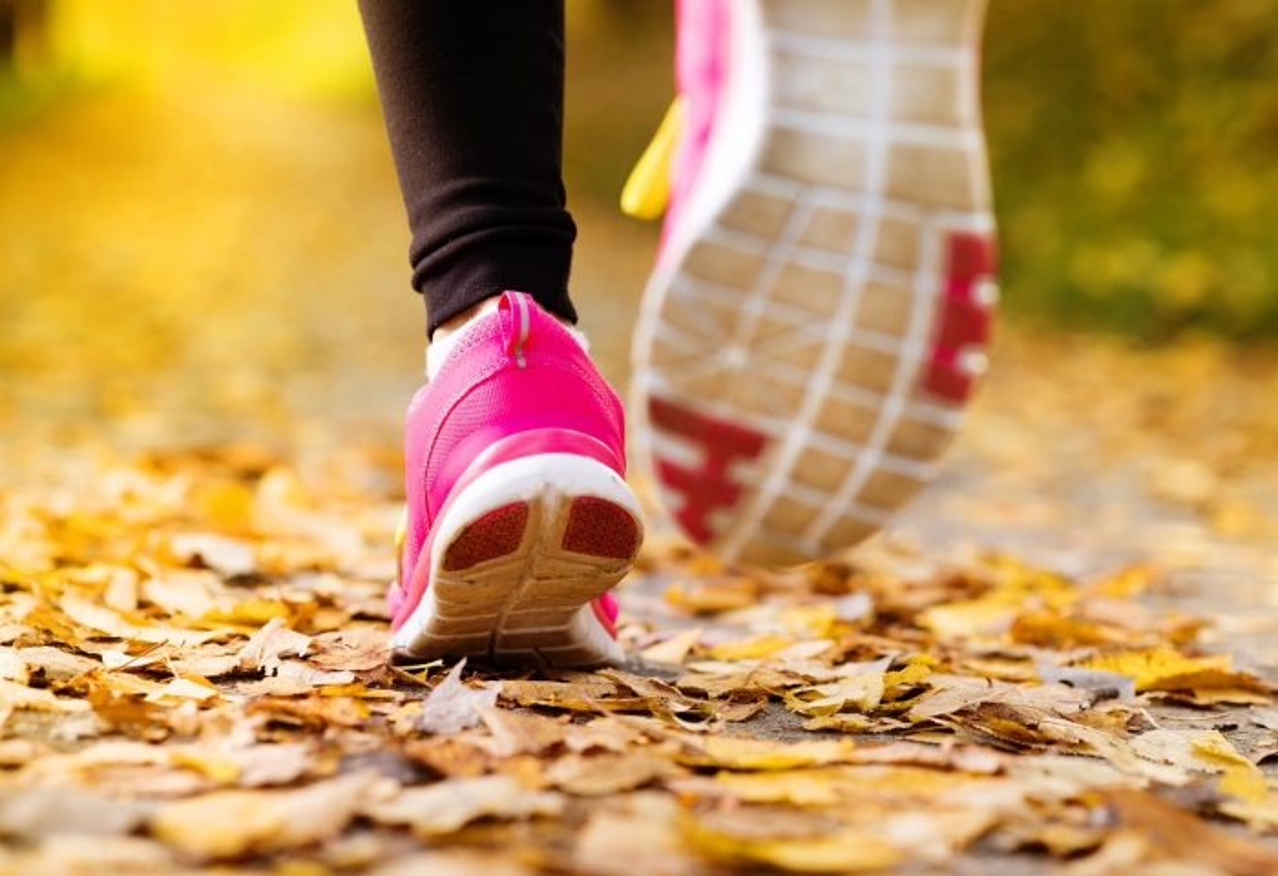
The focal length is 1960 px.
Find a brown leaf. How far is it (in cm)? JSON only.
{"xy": [263, 818], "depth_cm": 56.5}
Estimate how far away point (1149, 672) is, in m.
0.79
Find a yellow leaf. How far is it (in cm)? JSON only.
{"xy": [1171, 670], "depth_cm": 79.1}
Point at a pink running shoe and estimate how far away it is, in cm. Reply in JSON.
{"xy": [513, 500], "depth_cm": 66.4}
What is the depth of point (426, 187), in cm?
71.1
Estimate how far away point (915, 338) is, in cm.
92.8
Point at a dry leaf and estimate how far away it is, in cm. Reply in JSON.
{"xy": [462, 805], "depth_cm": 58.3}
